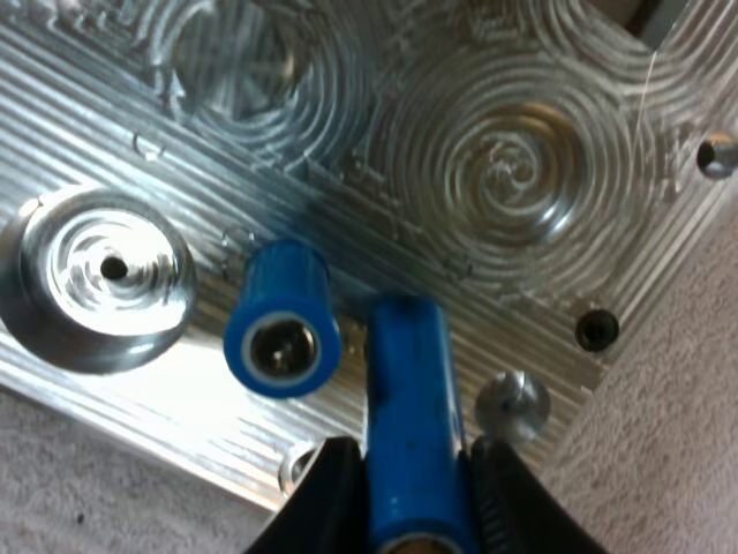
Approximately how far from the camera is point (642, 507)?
0.242 meters

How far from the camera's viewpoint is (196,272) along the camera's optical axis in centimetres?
14.9

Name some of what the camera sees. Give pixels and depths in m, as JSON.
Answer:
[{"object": "empty pocket", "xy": [513, 156], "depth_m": 0.152}]

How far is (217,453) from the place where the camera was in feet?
0.520

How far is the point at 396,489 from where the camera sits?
3.68 inches

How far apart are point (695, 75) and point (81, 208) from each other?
0.433 feet

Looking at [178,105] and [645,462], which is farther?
[645,462]

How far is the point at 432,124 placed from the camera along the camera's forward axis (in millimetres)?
147

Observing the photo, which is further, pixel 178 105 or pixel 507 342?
pixel 507 342

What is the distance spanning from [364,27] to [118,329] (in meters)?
0.081

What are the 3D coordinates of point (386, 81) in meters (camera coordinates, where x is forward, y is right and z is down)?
(0.144, 0.002, -0.042)

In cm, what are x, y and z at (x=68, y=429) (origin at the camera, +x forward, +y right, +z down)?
(20.8, -9.1, 4.1)

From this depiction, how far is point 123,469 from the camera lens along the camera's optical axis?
213 millimetres

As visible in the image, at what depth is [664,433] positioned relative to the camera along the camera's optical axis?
236 millimetres

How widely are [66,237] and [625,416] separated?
178 millimetres

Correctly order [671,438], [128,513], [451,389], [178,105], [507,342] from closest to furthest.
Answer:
[451,389] → [178,105] → [507,342] → [128,513] → [671,438]

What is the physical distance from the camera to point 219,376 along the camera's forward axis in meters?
0.154

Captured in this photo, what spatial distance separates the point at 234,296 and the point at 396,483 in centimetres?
6.9
